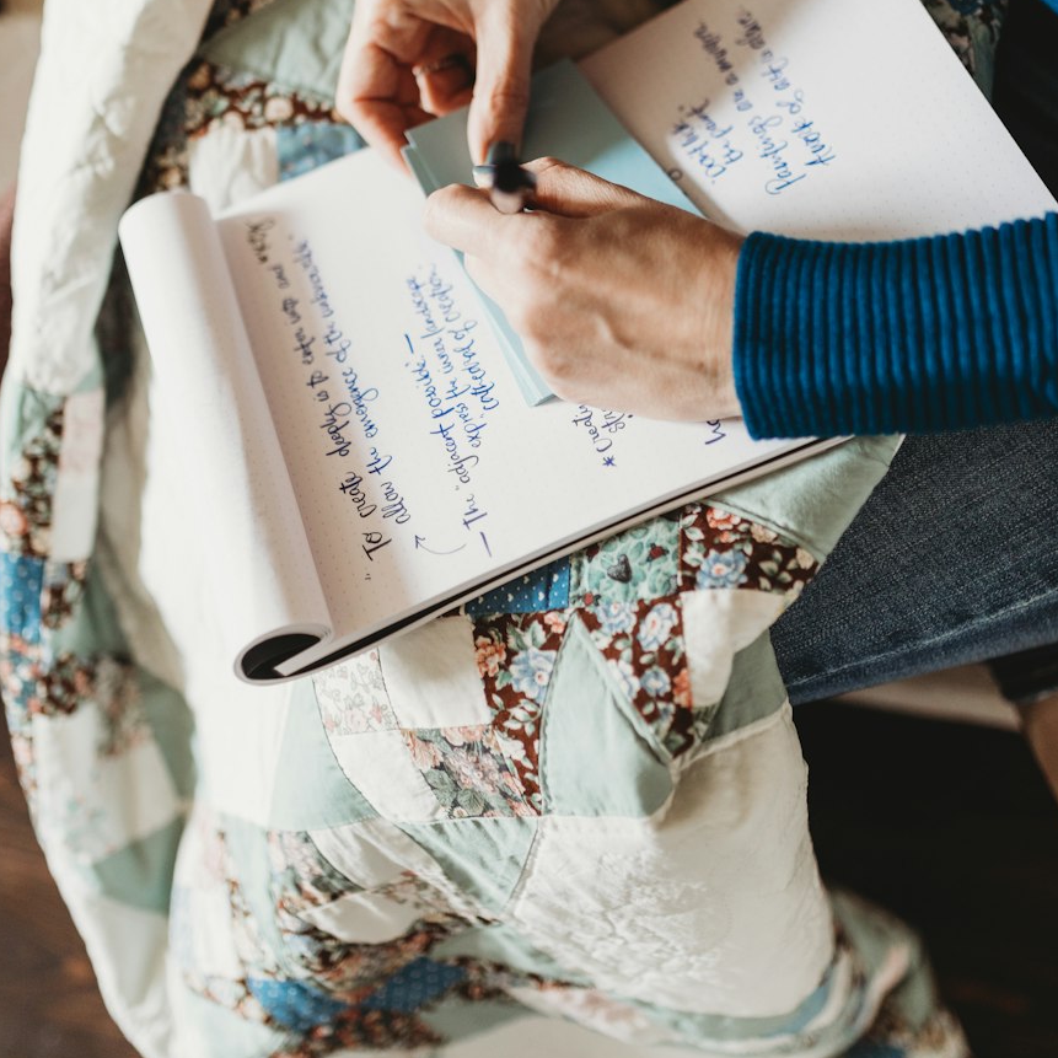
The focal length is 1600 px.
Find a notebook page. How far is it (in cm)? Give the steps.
Location: (424, 404)
Endpoints: (220, 216), (573, 542)
Size in the image = sqrt((573 - 220)^2 + (542 - 216)^2) = 481 px
Real size: about 16.8 cm
Depth = focal length * real size / size in the image = 1600 * 16.8 / 481 = 55.9 cm
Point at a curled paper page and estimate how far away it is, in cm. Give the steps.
Location: (224, 438)
Endpoints: (161, 194), (286, 673)
Size in the image = sqrt((286 - 161)^2 + (673 - 194)^2) = 495 px
Real size: about 17.0 cm
Depth = focal length * real size / size in the image = 1600 * 17.0 / 495 = 54.9 cm
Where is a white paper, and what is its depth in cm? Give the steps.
Location: (423, 349)
Endpoints: (202, 541), (945, 47)
Size in the image = sqrt((945 - 202)^2 + (541 - 47)^2) = 892 px
Real size: about 31.5 cm
Depth = focal length * real size / size in the image = 1600 * 31.5 / 892 = 56.5 cm
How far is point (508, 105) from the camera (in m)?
0.582
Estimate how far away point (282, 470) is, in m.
0.551
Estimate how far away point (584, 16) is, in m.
0.644
